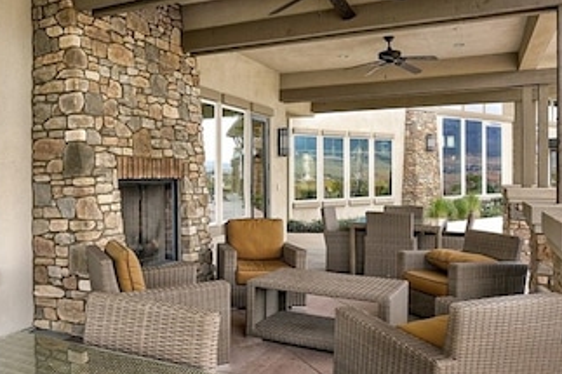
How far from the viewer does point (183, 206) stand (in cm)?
603

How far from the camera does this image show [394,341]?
8.67 ft

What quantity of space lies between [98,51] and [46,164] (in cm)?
113

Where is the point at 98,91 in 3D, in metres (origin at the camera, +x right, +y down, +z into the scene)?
(-1.65, -0.86, 4.56)

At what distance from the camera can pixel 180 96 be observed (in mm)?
6027

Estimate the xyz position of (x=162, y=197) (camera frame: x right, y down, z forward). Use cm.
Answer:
(-137, 12, 592)

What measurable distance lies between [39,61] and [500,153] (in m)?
16.5

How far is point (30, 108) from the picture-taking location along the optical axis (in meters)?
4.46

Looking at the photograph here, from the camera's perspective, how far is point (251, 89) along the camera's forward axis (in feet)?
28.6

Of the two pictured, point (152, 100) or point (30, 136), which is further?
point (152, 100)

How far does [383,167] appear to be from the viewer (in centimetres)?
1544

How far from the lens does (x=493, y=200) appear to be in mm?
17457

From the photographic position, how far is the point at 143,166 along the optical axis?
5.15m

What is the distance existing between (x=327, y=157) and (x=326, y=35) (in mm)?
7882

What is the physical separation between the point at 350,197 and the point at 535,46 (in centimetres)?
749

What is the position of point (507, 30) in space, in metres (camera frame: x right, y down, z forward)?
(2.88, -2.02, 7.13)

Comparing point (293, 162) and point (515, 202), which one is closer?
point (515, 202)

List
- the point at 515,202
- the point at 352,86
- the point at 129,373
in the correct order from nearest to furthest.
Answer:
the point at 129,373 → the point at 515,202 → the point at 352,86

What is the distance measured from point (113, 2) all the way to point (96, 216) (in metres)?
1.81

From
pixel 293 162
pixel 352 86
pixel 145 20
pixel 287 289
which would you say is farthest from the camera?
pixel 293 162

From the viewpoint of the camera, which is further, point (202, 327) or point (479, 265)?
point (479, 265)

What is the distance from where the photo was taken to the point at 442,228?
7.01m

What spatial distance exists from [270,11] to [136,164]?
2.29 m
